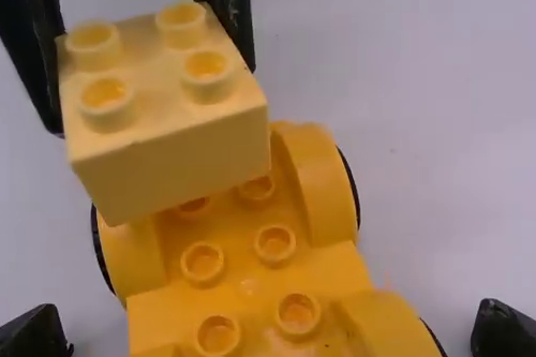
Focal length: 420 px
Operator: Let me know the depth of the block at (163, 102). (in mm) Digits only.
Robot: 69
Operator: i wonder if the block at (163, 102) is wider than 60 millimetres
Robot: No
